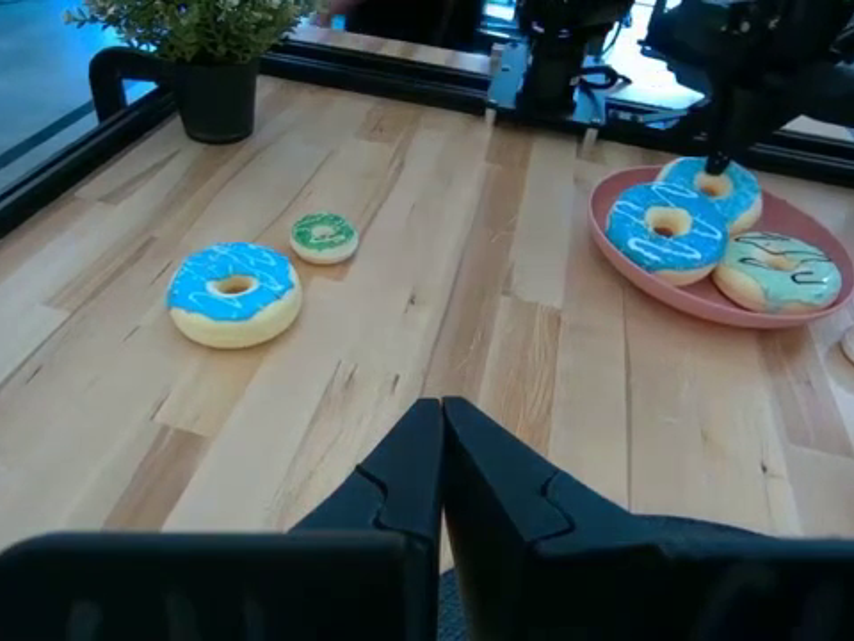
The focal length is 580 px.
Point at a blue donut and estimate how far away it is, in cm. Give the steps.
Location: (223, 260)
Opposite edges: (171, 282), (296, 282)
Apparent size = 296 - 171 = 125 px
True size ≈ 7.9 cm
Depth = focal length × true size / apparent size = 580 × 7.9 / 125 = 36.7 cm
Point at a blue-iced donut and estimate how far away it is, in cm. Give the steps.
Location: (666, 230)
Opposite edges: (614, 203), (719, 256)
Apparent size = √((719 - 614)² + (256 - 203)²) = 118 px
True size ≈ 8.6 cm
Depth = focal length × true size / apparent size = 580 × 8.6 / 118 = 42.3 cm
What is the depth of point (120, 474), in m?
0.298
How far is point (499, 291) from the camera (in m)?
0.432
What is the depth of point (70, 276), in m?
0.405
